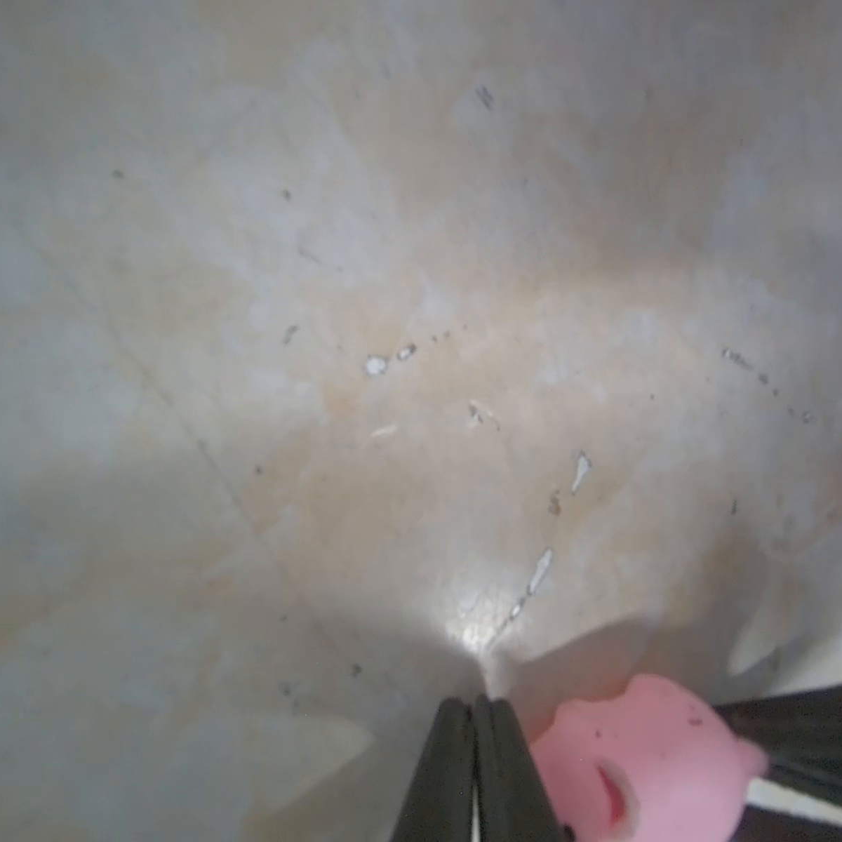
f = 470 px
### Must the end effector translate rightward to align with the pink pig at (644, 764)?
Yes

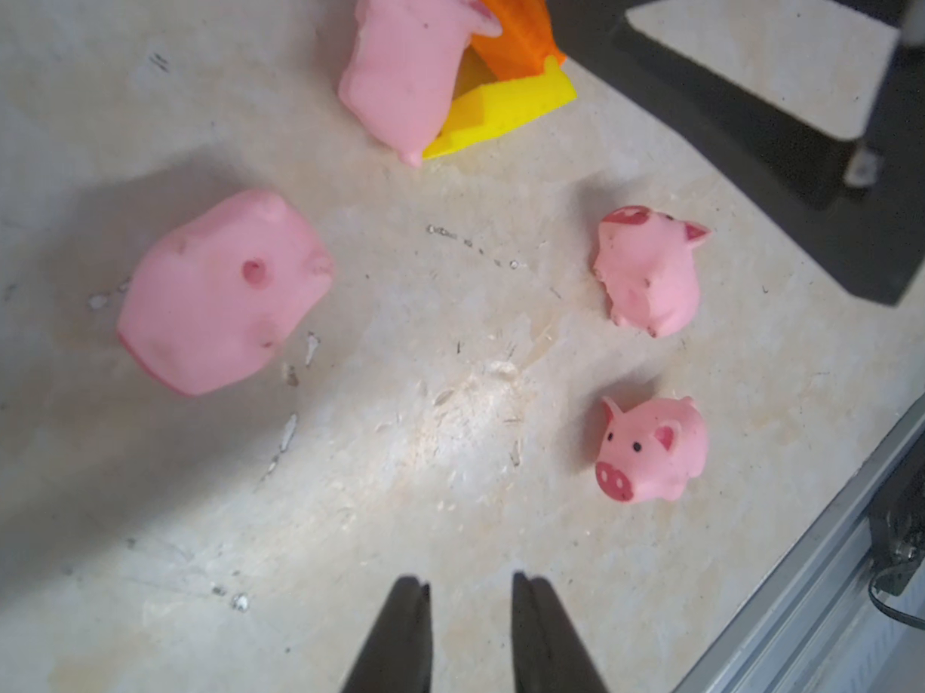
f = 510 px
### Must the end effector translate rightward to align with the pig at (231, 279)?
No

